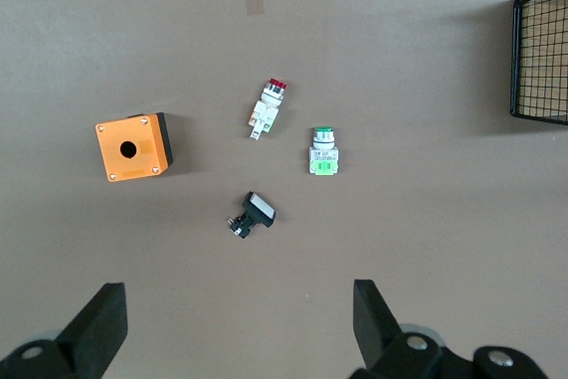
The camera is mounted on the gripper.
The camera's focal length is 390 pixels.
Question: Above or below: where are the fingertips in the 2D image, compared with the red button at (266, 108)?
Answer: Below

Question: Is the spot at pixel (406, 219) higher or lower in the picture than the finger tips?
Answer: Higher

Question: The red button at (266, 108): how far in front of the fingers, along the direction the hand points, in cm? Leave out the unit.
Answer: 35.0

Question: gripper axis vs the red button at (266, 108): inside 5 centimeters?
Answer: No

